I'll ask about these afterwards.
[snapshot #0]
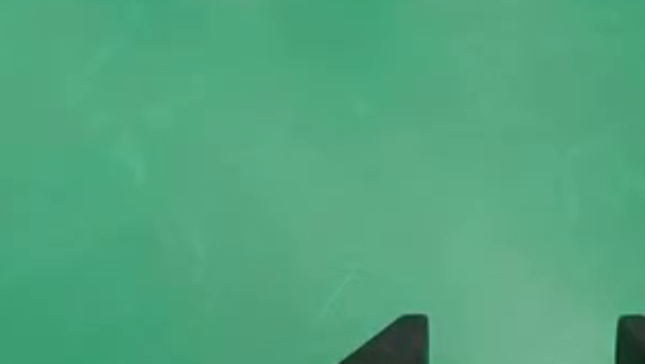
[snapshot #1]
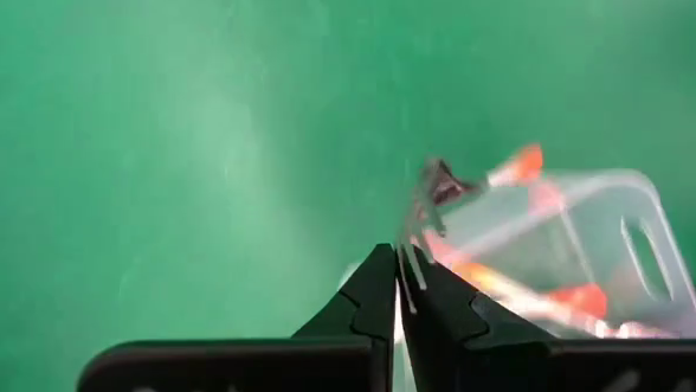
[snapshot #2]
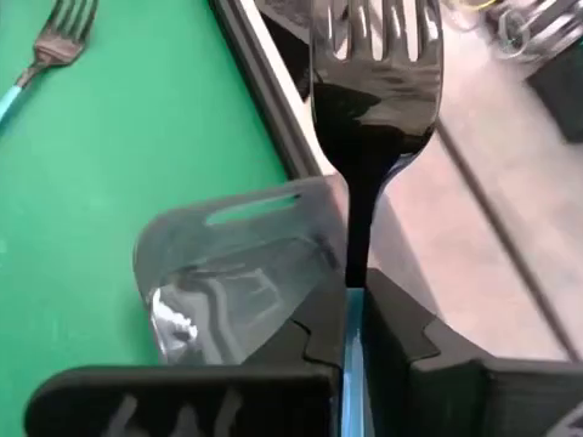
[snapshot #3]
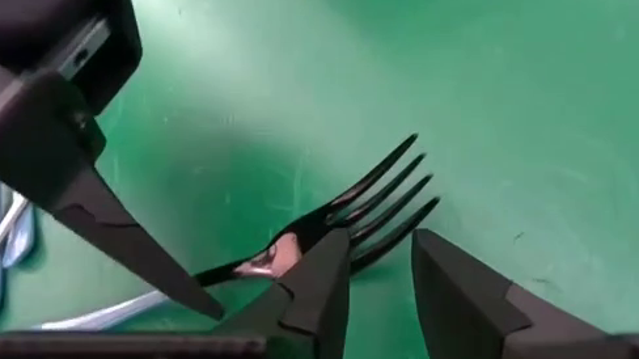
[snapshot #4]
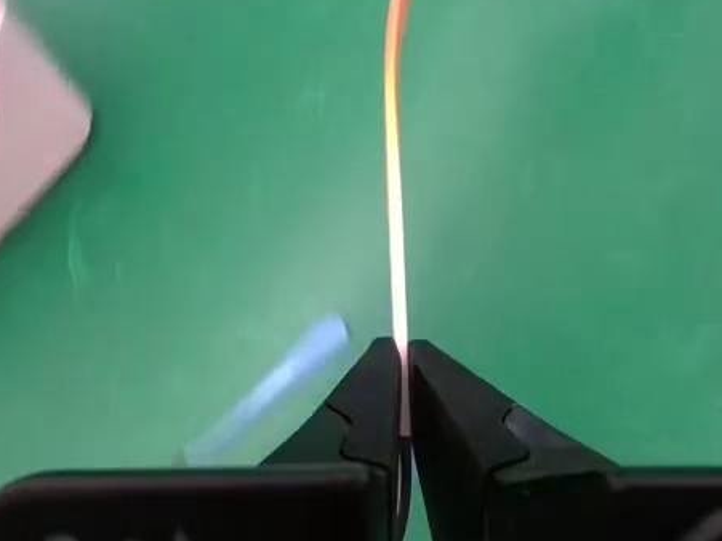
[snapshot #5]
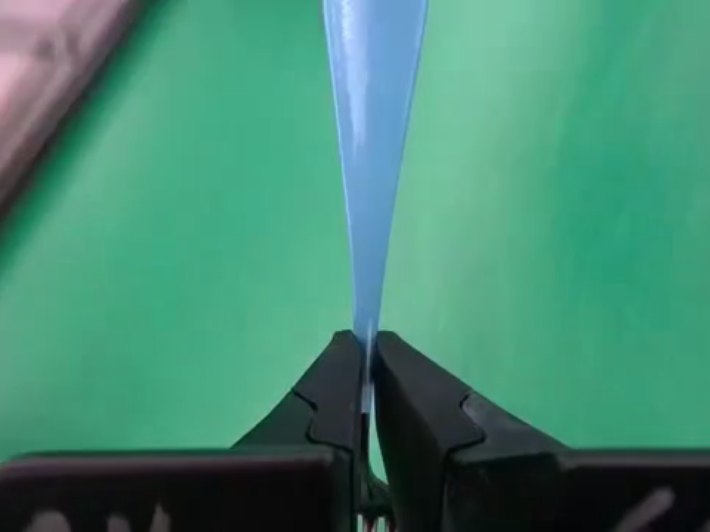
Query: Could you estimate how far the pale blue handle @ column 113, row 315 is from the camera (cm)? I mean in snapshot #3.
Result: About 17.1 centimetres
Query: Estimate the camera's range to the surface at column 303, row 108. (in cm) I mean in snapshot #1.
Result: About 25.2 centimetres
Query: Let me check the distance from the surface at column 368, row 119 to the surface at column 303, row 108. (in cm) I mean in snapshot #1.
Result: About 4.3 centimetres
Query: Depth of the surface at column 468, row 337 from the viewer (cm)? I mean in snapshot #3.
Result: About 7.0 centimetres
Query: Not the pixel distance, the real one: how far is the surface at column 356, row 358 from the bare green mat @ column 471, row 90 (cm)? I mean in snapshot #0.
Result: About 15.2 centimetres
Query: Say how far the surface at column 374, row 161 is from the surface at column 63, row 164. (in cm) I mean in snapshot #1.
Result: About 19.9 centimetres
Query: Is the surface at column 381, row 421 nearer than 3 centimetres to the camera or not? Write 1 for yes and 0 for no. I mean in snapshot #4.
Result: 0
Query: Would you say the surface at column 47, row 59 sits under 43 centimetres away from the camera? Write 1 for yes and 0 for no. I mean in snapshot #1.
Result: 1
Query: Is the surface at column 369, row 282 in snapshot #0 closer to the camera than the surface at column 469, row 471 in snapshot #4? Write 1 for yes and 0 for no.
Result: 0
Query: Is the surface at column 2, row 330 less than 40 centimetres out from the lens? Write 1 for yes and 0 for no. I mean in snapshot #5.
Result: 1
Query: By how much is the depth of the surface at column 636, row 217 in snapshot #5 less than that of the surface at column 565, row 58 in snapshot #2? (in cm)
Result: 185.6 centimetres
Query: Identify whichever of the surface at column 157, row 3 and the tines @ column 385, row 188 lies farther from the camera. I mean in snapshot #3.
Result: The surface at column 157, row 3
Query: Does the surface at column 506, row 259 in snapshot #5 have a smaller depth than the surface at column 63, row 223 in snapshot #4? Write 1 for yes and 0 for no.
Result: 1
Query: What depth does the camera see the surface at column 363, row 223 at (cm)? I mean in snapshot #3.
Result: About 13.6 centimetres
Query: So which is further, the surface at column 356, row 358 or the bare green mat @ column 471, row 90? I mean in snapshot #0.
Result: The bare green mat @ column 471, row 90
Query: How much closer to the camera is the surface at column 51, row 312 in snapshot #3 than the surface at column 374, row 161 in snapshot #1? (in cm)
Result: 6.8 centimetres
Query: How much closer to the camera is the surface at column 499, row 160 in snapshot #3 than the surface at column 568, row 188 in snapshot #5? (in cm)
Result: 12.0 centimetres
